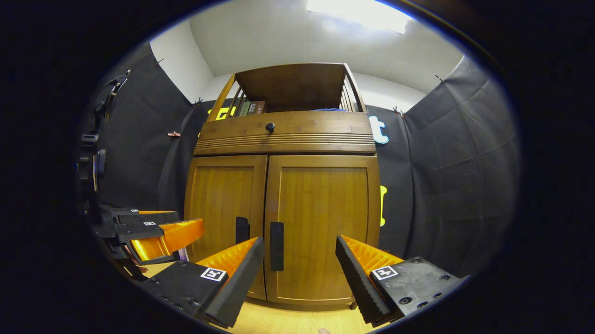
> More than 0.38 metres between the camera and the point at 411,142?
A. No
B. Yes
B
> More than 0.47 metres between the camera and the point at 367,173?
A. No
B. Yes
A
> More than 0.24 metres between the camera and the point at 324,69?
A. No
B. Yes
B
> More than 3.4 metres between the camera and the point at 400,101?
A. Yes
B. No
B
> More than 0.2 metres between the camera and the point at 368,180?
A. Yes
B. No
A
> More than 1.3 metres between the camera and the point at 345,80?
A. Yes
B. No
B
